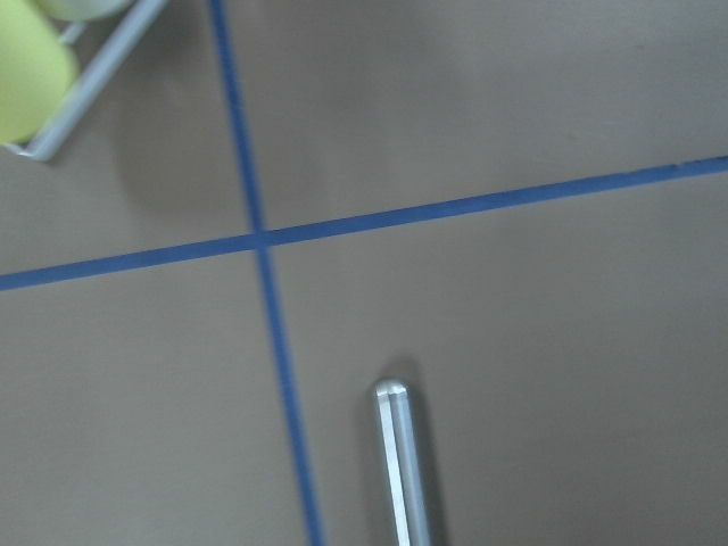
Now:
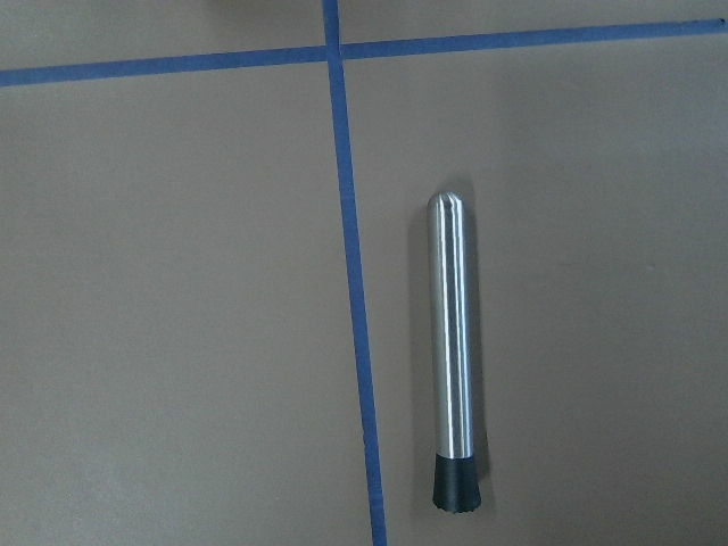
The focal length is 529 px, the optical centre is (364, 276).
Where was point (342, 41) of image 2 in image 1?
[270, 227]
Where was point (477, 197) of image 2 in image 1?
[426, 374]
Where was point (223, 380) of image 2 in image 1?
out of view
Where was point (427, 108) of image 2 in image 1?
[362, 287]
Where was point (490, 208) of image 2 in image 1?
[439, 385]
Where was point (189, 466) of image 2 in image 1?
out of view
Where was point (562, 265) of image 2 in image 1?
[524, 440]
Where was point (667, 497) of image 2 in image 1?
out of view
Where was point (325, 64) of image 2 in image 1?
[253, 252]
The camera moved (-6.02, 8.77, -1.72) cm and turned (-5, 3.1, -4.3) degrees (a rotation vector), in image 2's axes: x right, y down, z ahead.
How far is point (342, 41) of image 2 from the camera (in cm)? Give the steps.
Same point in image 1: (270, 227)
Lens distortion: small
Without the rotation = (270, 227) rotated by (5, -3.1, 4.3) degrees = (245, 171)
Shift in y = 171 - 41 = 130 px
Pixels from centre = 171 - 276 = -105 px
Depth = (focal length × move down - pixels from centre × move ahead) / shift = (529 × 8.77 - (-105) × (-1.72)) / 130 = (4639.33 - 180.6) / 130 = 4458.73 / 130 = 34.3 cm
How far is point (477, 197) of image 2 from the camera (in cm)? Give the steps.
Same point in image 1: (426, 374)
Lens distortion: small
Without the rotation = (426, 374) rotated by (5, -3.1, 4.3) degrees = (391, 330)
Shift in y = 330 - 197 = 133 px
Pixels from centre = 330 - 276 = 54 px
Depth = (focal length × move down - pixels from centre × move ahead) / shift = (529 × 8.77 - 54 × (-1.72)) / 133 = (4639.33 - (-92.88)) / 133 = 4732.21 / 133 = 35.6 cm
